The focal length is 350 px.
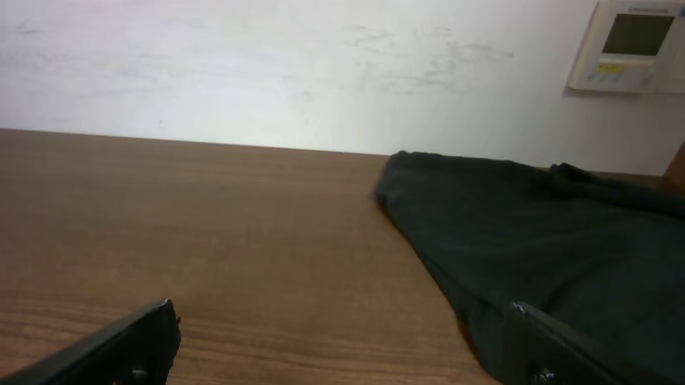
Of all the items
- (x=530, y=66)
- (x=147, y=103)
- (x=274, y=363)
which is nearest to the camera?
(x=274, y=363)

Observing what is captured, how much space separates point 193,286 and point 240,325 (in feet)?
0.234

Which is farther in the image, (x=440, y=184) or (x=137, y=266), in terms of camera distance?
(x=440, y=184)

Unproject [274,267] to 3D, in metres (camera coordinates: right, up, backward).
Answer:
(-0.068, -0.080, -0.362)

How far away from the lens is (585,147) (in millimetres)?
626

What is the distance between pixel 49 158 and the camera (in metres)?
0.554

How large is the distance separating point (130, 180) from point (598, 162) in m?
0.801

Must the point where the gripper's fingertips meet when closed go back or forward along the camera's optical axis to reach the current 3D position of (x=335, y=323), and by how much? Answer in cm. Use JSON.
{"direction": "forward", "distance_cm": 20.9}

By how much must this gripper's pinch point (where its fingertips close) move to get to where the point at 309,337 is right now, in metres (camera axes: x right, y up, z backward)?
(-0.024, -0.087, -0.195)

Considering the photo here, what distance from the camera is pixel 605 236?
354mm

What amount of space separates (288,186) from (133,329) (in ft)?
1.449

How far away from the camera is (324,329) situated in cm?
29.8

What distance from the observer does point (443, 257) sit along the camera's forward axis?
14.90 inches

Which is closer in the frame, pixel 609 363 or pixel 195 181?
pixel 609 363

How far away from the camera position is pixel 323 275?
356mm

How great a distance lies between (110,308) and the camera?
1.000ft

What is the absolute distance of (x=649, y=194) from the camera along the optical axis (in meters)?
0.385

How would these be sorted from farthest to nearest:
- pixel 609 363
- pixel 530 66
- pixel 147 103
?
pixel 147 103, pixel 530 66, pixel 609 363

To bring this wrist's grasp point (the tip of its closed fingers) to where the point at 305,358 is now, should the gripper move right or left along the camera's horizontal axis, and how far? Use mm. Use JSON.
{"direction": "left", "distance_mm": 26}

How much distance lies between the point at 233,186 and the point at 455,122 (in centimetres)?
38.9

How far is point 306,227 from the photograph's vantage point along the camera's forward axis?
429 millimetres

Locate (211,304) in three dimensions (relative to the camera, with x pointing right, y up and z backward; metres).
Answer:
(-0.117, -0.103, -0.315)

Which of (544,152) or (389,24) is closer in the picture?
(389,24)

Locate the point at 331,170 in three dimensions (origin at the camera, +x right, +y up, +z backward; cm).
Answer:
(-1.3, 3.4, -56.8)

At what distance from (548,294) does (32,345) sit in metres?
0.444

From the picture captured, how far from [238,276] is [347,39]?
39.7 centimetres

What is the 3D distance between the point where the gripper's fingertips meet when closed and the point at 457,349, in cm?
23.7
